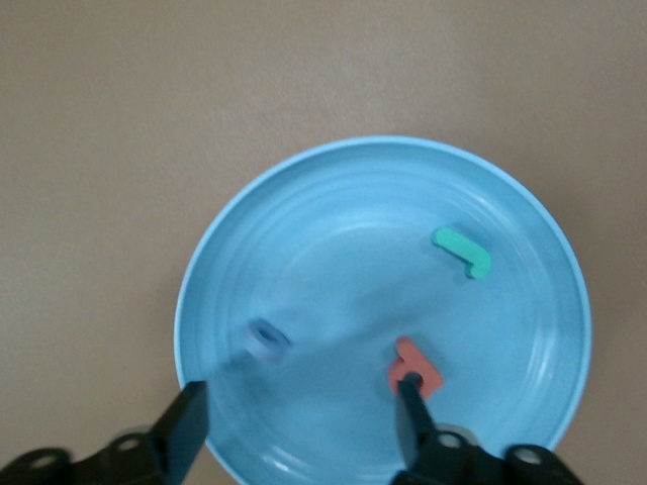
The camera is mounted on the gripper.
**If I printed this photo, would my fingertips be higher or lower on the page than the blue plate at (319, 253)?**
lower

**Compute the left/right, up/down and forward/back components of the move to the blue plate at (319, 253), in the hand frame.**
right 7mm; up 56mm; forward 42mm

